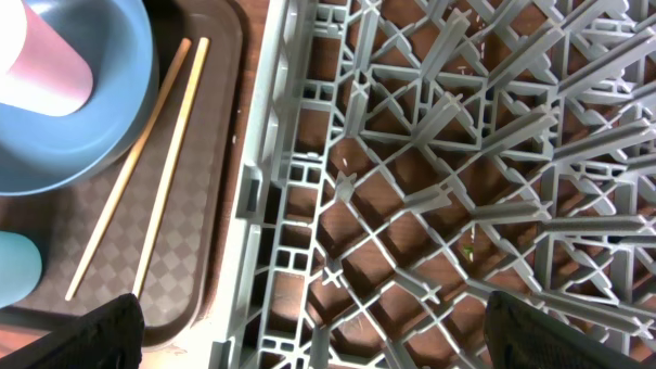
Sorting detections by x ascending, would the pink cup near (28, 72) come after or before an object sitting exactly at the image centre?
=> before
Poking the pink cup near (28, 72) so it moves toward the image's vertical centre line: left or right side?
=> left
